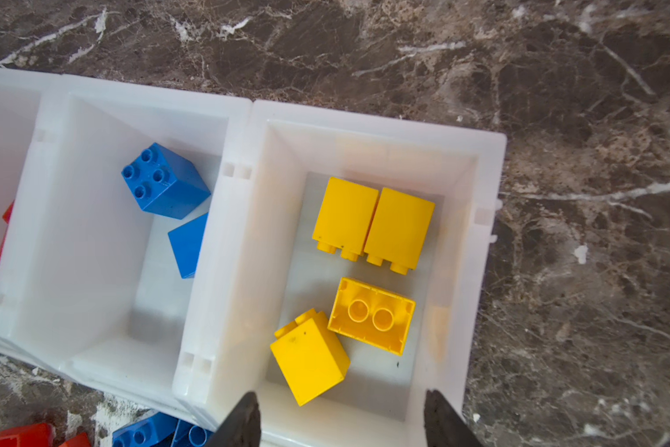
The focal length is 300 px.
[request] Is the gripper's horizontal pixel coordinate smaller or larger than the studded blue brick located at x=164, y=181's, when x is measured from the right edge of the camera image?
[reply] Smaller.
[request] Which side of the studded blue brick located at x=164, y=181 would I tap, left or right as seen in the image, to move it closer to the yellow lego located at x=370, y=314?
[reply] Left.
